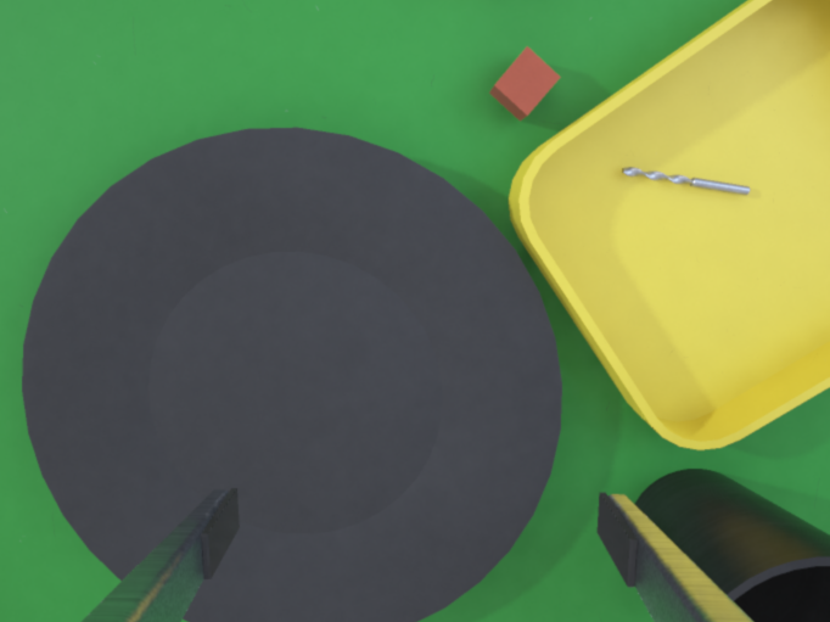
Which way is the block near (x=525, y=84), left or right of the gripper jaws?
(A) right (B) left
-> A
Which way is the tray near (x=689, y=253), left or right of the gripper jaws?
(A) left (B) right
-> B
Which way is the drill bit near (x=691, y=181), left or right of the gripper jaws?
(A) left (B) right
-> B
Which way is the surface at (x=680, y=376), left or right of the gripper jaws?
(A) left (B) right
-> B
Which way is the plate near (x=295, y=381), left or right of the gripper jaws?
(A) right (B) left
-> B
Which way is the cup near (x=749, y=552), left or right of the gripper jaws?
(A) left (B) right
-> B
